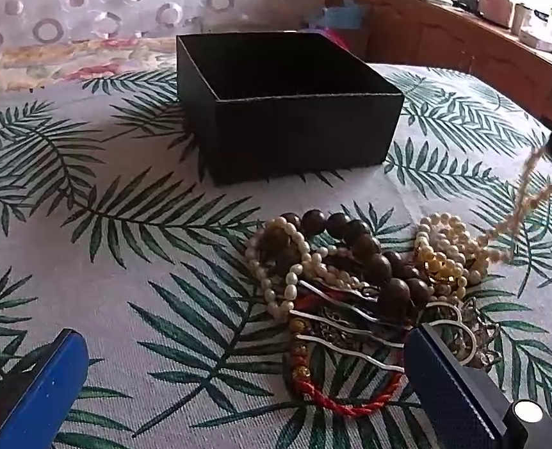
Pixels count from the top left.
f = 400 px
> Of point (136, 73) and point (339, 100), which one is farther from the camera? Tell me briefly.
Point (136, 73), it's more distant.
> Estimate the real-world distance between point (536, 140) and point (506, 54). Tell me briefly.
~112.4 centimetres
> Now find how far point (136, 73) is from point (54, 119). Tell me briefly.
It's about 10.4 centimetres.
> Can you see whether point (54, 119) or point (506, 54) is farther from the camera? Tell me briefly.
Point (506, 54) is further.
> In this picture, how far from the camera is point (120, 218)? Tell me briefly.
Close to 20.3 centimetres.
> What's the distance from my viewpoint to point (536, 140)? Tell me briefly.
Close to 36.3 centimetres.
